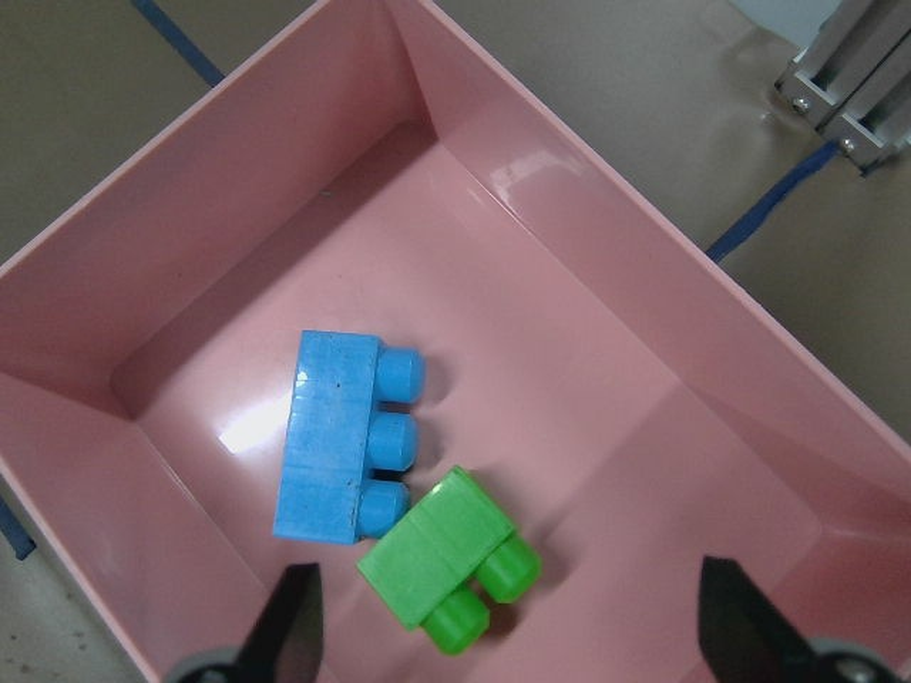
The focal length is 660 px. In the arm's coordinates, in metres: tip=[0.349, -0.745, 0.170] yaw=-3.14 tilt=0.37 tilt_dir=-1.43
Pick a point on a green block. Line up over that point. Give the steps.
Green block: at (453, 537)
Where the gripper would land: (504, 550)
Error right in the picture ≈ -0.022 m
Error up in the picture ≈ 0.006 m
Picture right, in the arm's axes = (cos(yaw), sin(yaw)) = (cos(-3.14), sin(-3.14)) = (-1.000, -0.002)
Picture up, in the arm's axes = (-sin(yaw), cos(yaw)) = (0.002, -1.000)
Move = error right · picture right + error up · picture up = -0.022 · (-1.000, -0.002) + 0.006 · (0.002, -1.000) = (0.022, -0.006) m
Target = tip + move = (0.349, -0.745) + (0.022, -0.006) = (0.371, -0.751) m
Distance to move = √(0.022² + (-0.006)²) = 0.023 m
Lined up before the move (within 0.02 m)? 0.023 ≥ 0.02, so no
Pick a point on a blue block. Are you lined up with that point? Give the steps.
Blue block: at (343, 437)
Where the gripper would land: (504, 550)
Error right in the picture ≈ -0.072 m
Error up in the picture ≈ 0.051 m
Picture right, in the arm's axes = (cos(yaw), sin(yaw)) = (cos(-3.14), sin(-3.14)) = (-1.000, -0.002)
Picture up, in the arm's axes = (-sin(yaw), cos(yaw)) = (0.002, -1.000)
Move = error right · picture right + error up · picture up = -0.072 · (-1.000, -0.002) + 0.051 · (0.002, -1.000) = (0.072, -0.051) m
Target = tip + move = (0.349, -0.745) + (0.072, -0.051) = (0.421, -0.796) m
Distance to move = √(0.072² + (-0.051)²) = 0.088 m
Lined up (within 0.02 m)? 0.088 ≥ 0.02, so no
